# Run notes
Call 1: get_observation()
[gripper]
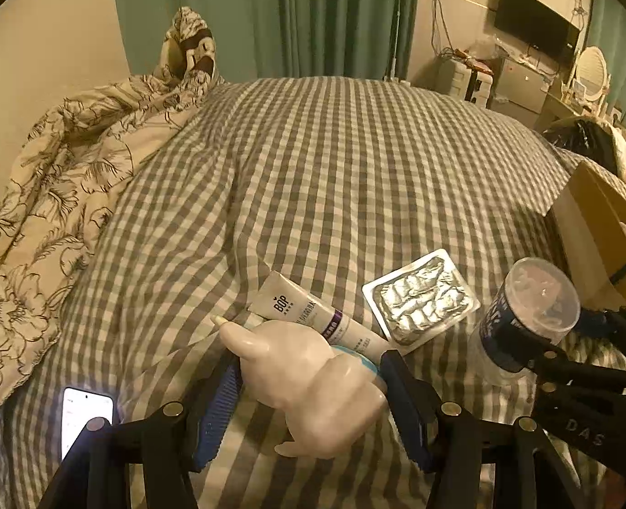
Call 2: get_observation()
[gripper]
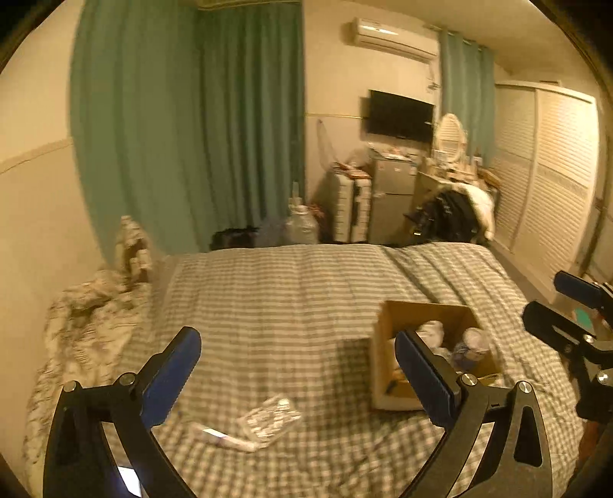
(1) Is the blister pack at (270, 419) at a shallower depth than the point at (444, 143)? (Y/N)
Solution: Y.
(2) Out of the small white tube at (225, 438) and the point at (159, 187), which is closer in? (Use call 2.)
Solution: The small white tube at (225, 438), it seems.
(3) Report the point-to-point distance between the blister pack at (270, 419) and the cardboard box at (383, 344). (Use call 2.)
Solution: 23.2 centimetres or so.
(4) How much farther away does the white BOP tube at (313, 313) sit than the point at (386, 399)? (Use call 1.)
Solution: 9.2 centimetres.
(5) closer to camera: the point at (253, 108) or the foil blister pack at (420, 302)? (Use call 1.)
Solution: The foil blister pack at (420, 302) is closer to the camera.
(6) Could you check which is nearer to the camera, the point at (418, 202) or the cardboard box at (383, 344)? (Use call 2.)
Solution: The cardboard box at (383, 344) is closer to the camera.
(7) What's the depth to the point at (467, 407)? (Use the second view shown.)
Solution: About 4.9 centimetres.
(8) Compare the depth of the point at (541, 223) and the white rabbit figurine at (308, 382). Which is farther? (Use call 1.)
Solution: The point at (541, 223).
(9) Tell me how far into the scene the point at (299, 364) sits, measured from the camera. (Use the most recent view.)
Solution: It's roughly 43.3 centimetres from the lens.
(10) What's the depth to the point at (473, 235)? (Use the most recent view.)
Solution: Approximately 114.0 centimetres.
